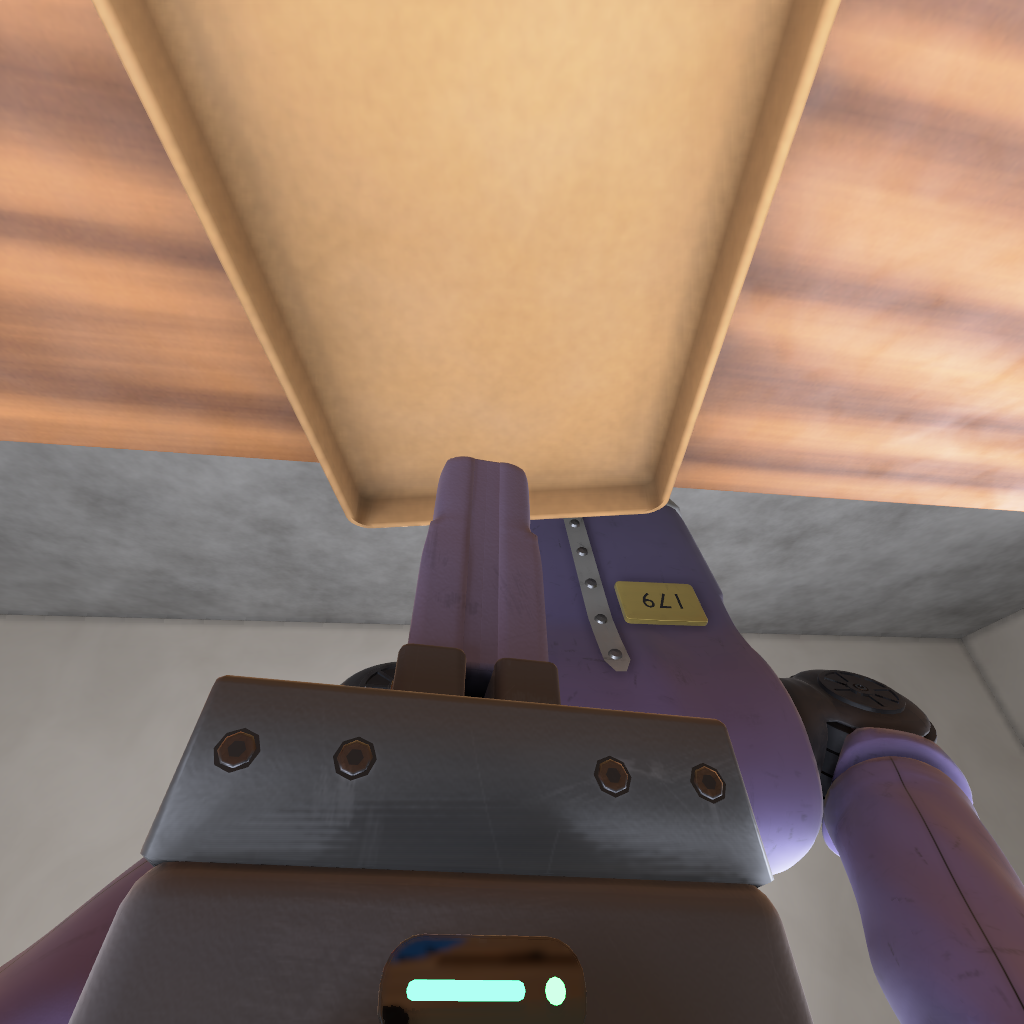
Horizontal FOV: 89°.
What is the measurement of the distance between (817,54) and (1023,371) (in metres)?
0.20

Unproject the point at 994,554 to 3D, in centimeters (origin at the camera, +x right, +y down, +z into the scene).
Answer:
(186.0, 16.4, 201.1)

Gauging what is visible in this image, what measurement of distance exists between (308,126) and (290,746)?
0.530ft

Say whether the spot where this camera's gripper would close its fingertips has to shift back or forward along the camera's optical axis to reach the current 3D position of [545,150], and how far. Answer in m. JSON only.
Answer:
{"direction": "forward", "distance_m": 0.022}

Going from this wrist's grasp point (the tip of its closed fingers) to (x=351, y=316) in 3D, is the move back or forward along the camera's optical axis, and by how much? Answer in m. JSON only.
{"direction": "forward", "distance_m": 0.062}

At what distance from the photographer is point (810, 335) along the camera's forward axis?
0.21 metres

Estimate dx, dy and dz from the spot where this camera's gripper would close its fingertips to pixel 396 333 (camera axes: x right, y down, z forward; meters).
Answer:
(-0.036, -0.061, 0.069)

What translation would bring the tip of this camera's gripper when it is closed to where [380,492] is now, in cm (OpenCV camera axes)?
(-6.1, -0.4, 14.3)

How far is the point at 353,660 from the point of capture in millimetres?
2162

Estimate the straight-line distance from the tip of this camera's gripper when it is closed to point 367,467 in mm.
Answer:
145

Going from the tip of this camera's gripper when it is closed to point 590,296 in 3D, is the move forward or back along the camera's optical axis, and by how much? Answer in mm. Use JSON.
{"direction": "forward", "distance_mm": 60}

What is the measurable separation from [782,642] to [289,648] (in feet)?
7.43

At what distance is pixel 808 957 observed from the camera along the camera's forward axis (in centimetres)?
180.4

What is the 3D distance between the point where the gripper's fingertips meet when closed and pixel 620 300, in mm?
105

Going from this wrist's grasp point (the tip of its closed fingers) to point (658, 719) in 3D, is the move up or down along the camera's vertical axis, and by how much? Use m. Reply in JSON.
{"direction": "down", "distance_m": 0.035}

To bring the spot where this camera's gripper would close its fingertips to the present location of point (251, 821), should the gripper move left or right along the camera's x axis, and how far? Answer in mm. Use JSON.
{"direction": "left", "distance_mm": 20}

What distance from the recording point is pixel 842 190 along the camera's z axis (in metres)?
0.17

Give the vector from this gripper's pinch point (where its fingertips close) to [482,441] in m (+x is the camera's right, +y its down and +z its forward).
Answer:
(-0.006, -0.027, 0.118)

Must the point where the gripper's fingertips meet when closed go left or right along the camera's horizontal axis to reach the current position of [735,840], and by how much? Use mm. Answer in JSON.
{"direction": "right", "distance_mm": 34}

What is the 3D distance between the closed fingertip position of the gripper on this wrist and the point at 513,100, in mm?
106
